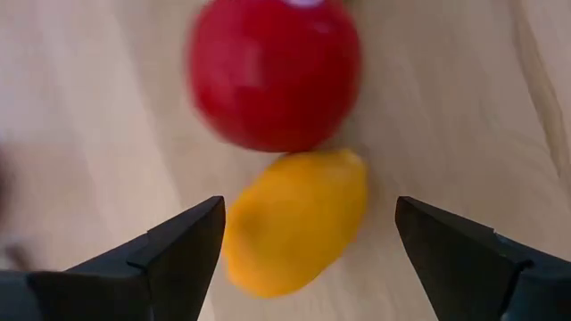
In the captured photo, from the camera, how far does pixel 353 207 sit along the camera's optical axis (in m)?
0.112

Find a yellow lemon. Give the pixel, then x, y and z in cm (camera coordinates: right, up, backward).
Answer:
[294, 223], at (0.2, -2.1, -10.1)

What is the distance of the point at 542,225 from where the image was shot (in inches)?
5.28

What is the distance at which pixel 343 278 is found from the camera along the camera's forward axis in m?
0.146

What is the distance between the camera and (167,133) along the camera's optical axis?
0.512ft

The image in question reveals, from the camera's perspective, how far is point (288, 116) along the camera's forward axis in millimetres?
93

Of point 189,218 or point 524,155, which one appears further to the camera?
point 524,155

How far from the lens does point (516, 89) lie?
134 millimetres

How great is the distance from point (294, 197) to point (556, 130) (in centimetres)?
12.8

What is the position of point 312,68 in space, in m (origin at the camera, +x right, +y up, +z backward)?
(0.008, 0.029, -0.089)

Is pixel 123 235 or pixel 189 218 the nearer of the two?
pixel 189 218

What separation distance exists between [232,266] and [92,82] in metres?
0.133

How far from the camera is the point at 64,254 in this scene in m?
0.166

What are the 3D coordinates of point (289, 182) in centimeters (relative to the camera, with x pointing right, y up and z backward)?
(0.1, -0.7, -10.6)

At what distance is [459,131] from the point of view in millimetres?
138

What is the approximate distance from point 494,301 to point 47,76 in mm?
225

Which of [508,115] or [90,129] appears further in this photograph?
[90,129]

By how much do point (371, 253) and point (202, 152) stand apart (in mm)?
102
